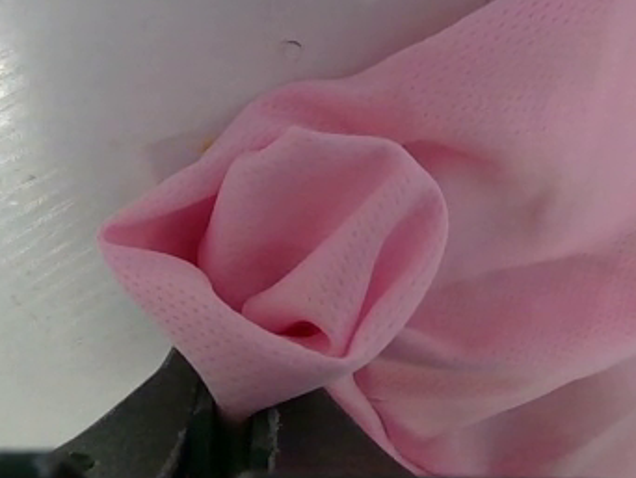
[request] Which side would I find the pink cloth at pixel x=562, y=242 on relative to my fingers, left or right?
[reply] Right
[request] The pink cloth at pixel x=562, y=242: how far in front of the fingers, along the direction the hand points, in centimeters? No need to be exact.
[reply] 1 centimeter
